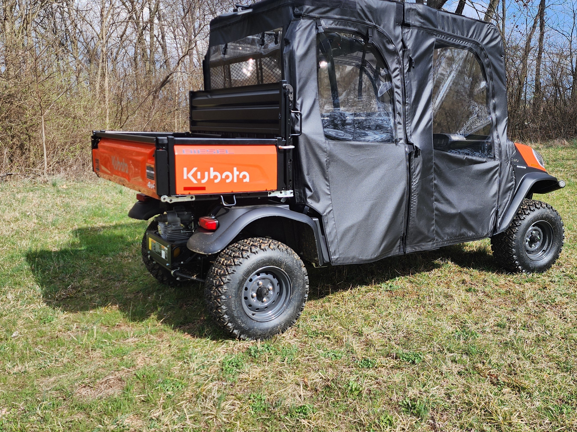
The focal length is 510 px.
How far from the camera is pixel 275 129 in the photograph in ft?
12.0

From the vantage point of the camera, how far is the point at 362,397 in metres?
2.91

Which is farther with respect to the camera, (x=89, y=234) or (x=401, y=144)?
(x=89, y=234)

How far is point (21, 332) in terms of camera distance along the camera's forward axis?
3.84 m

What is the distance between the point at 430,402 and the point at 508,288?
210cm

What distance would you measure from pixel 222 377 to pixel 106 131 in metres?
2.23

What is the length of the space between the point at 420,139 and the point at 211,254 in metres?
1.86

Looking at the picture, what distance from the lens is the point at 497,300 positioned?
4.24m

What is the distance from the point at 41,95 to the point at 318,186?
8337 mm

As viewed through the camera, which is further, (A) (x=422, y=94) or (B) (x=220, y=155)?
(A) (x=422, y=94)

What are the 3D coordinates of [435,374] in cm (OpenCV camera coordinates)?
(91, 98, 311)

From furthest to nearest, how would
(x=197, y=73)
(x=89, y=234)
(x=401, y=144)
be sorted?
(x=197, y=73) > (x=89, y=234) > (x=401, y=144)

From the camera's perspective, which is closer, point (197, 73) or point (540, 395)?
point (540, 395)

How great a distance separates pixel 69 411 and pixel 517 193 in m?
3.99

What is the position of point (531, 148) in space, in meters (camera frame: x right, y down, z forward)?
(2.47, -0.69, 5.00)

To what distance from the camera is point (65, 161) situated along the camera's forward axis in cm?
1109

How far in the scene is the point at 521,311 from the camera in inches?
157

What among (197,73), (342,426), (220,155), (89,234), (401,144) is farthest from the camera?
(197,73)

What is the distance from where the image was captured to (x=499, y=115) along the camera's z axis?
181 inches

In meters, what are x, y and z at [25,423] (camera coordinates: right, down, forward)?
(-1.34, 1.06, 2.78)

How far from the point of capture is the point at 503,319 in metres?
3.86

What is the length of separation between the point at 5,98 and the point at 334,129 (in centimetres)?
826

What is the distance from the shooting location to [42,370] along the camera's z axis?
3.33 m
